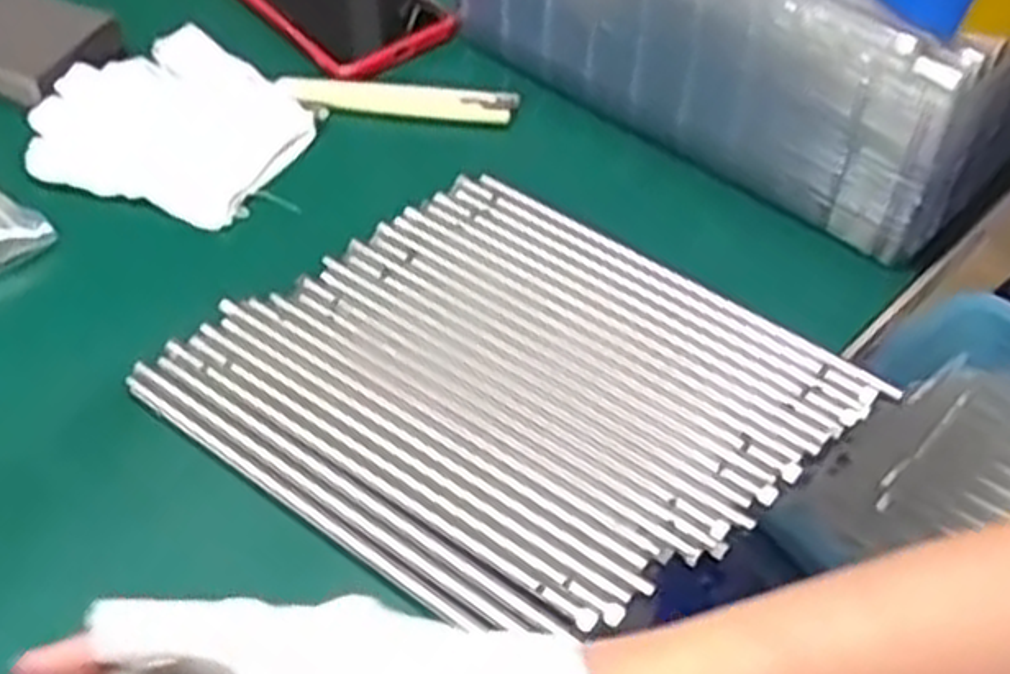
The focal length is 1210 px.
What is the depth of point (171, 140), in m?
0.60
